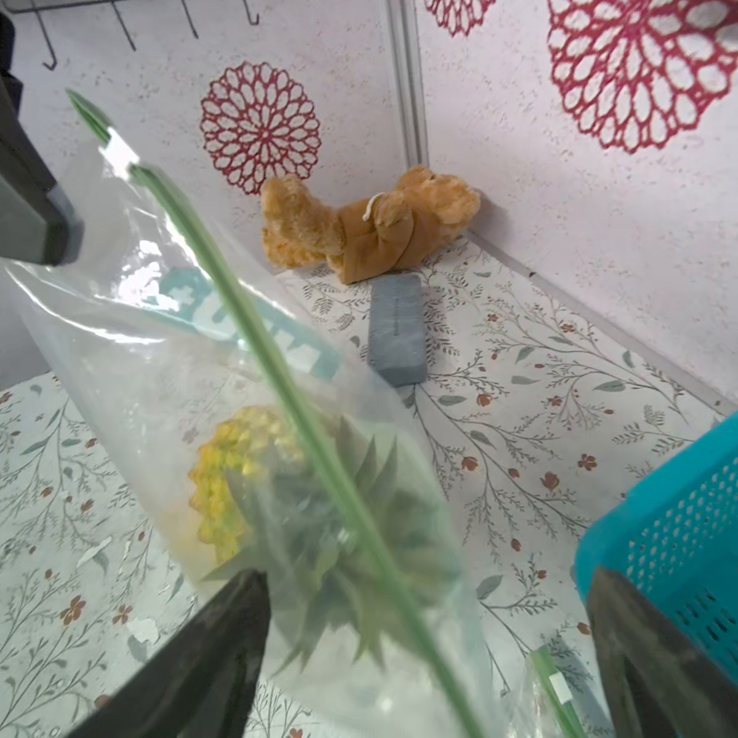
<question>I'd like to know the distance between the grey block seen at (396, 329) and the plush toy seen at (367, 223). (in m)</question>
<answer>0.153</answer>
<question>How wide is the grey block seen at (396, 329), so I know how far to open the claw in m?</question>
<answer>0.069</answer>
